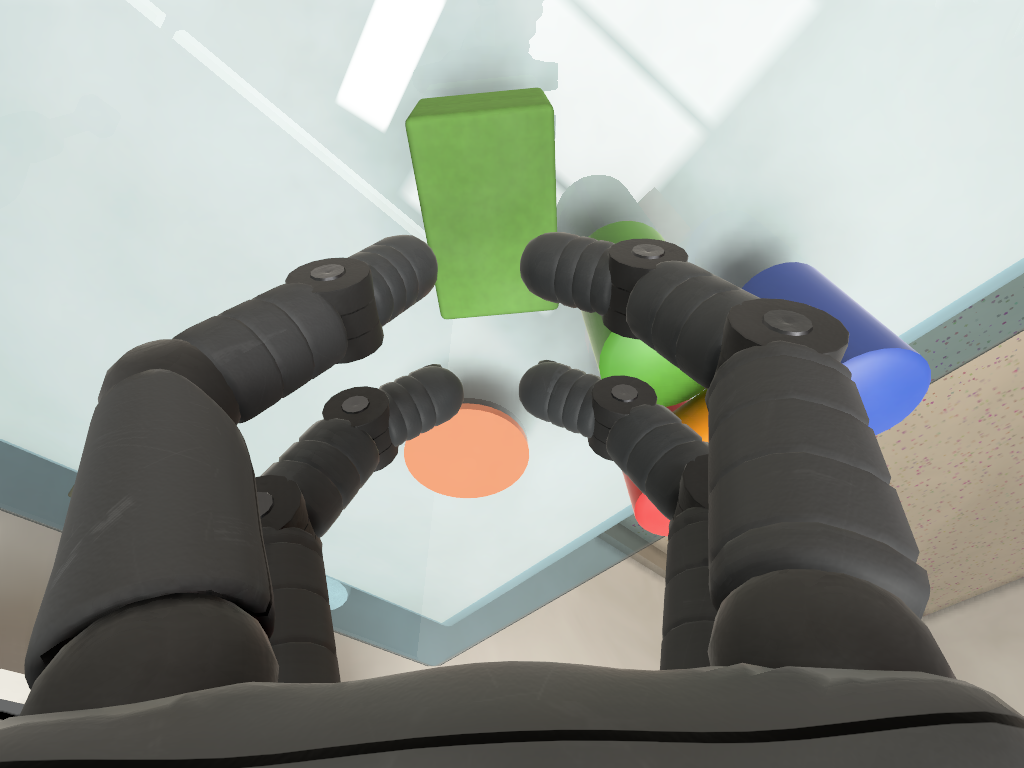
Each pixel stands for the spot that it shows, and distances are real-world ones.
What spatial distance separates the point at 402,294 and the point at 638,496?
0.204 m

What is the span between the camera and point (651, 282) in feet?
0.318

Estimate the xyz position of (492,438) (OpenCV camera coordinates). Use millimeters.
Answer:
(-14, 38, 357)

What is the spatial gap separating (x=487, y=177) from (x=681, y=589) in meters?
0.175

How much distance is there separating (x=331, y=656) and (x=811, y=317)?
9.4 cm

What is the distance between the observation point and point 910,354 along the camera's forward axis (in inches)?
8.69

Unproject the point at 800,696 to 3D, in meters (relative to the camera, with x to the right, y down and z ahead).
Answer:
(0.020, 0.021, 0.035)

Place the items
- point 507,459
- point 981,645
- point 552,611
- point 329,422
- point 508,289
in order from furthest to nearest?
point 981,645 > point 552,611 > point 507,459 > point 508,289 > point 329,422

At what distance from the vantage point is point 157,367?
0.074 metres

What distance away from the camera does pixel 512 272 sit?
235 mm

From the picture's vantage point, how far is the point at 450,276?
0.235 m

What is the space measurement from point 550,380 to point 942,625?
2.919m

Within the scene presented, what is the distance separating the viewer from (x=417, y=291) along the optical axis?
114 mm

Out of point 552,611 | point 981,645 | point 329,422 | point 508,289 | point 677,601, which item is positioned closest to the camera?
point 677,601

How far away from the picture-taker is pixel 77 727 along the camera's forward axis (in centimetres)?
3.3

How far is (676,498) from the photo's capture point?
4.19 inches

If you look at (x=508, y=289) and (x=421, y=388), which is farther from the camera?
(x=508, y=289)

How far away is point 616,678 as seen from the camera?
39mm

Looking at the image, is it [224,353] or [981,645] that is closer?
[224,353]

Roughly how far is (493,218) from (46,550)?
0.759 metres

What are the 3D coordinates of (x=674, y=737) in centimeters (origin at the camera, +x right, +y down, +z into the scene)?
(1.0, 2.2, 3.1)

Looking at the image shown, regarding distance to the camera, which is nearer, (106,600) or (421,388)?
(106,600)

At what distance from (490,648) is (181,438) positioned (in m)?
1.120
